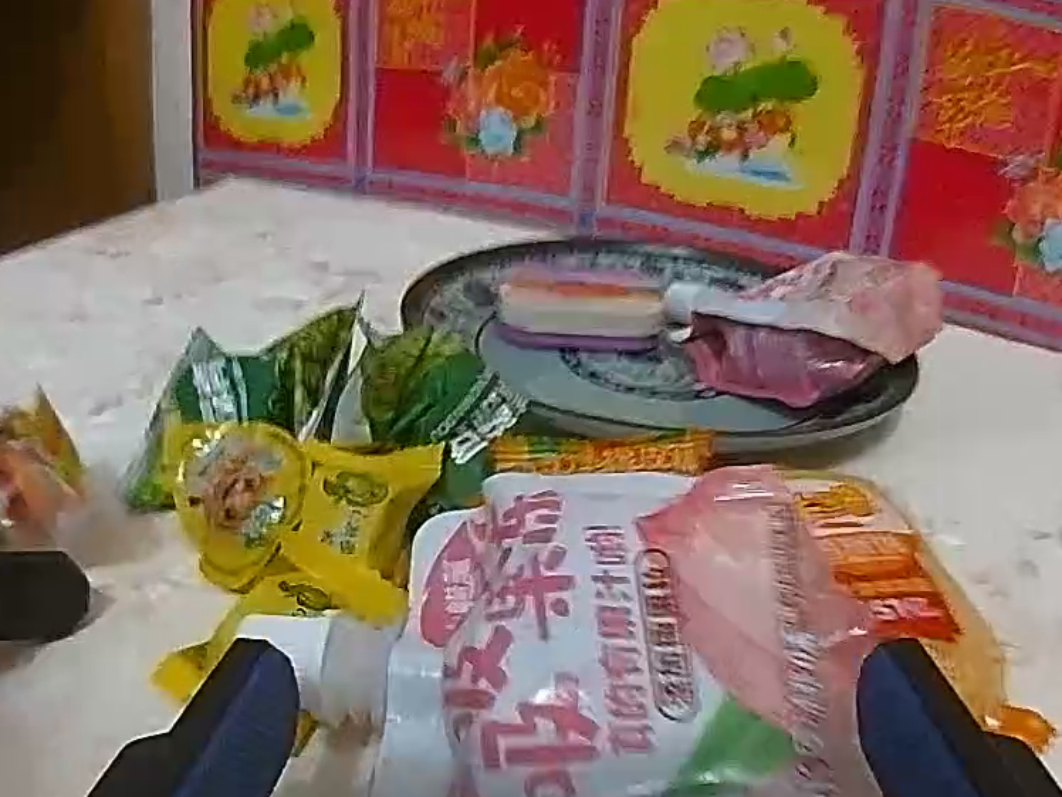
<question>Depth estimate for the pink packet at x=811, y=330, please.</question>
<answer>247 millimetres.</answer>
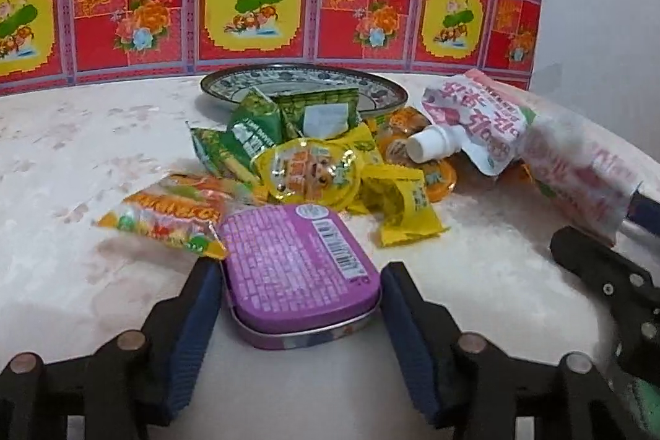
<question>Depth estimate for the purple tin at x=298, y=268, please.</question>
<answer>116 millimetres.</answer>
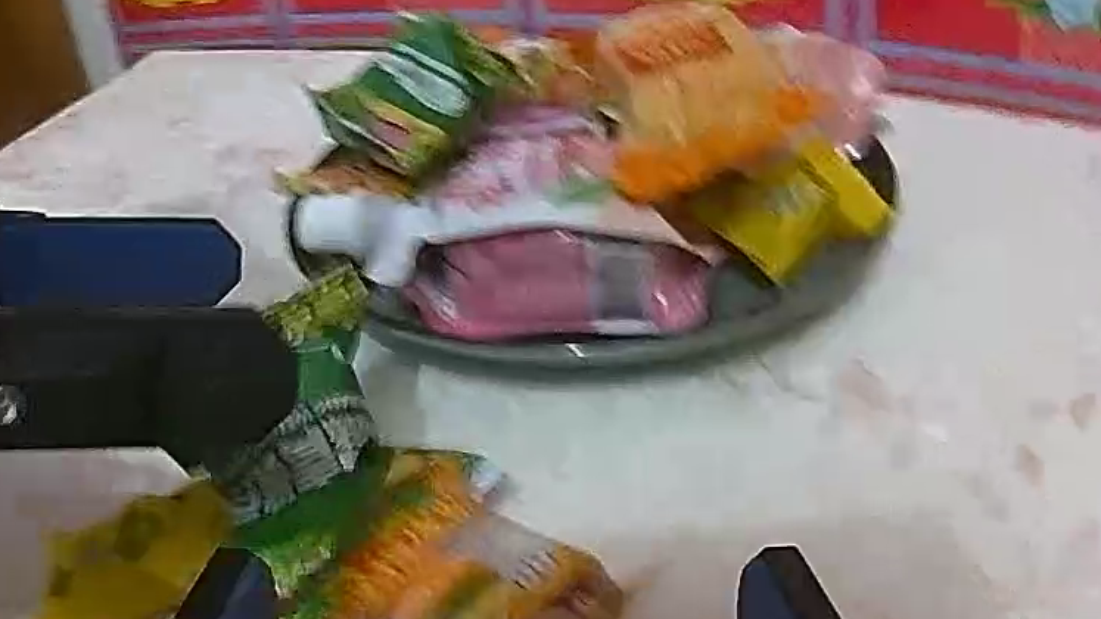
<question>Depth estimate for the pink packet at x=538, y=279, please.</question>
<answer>198 millimetres.</answer>
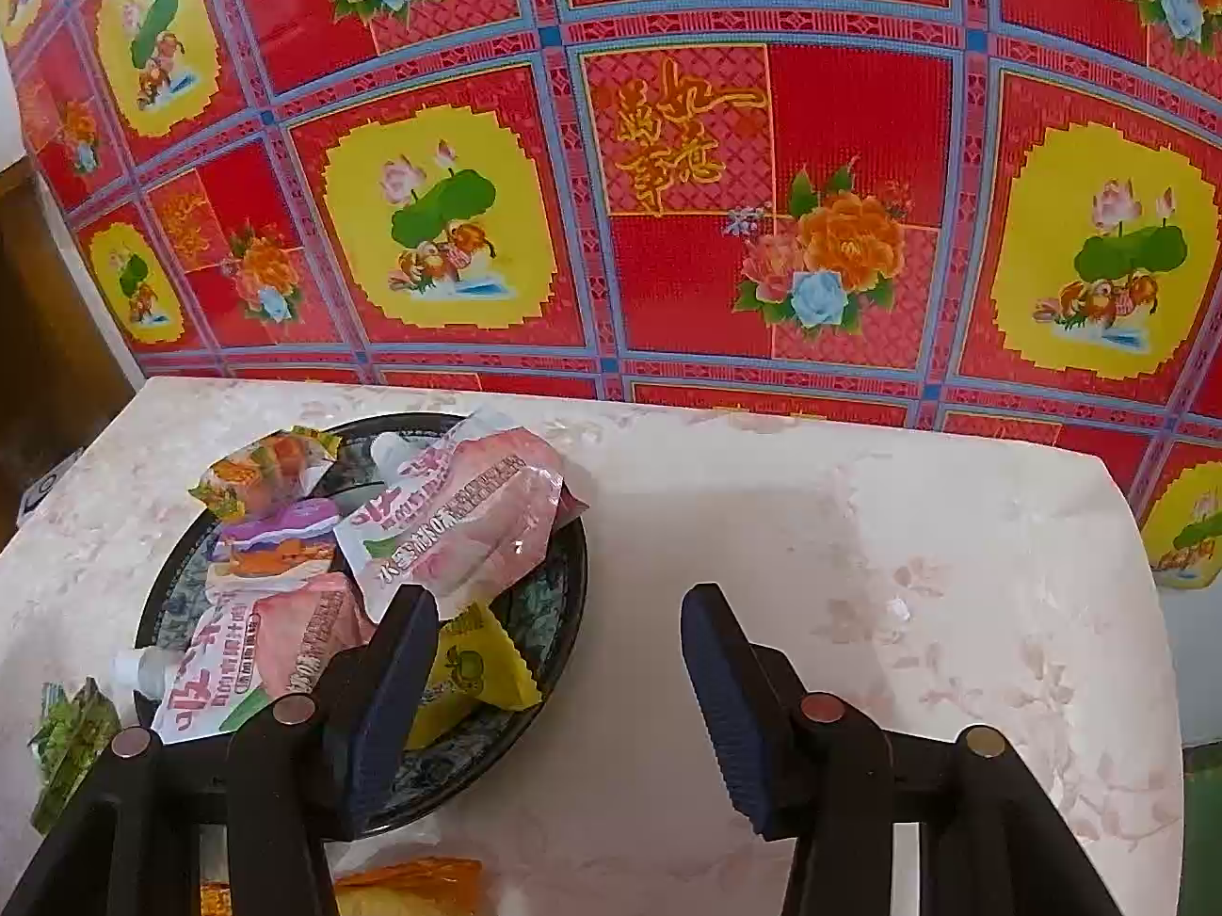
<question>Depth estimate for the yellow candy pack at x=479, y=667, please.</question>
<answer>140 millimetres.</answer>
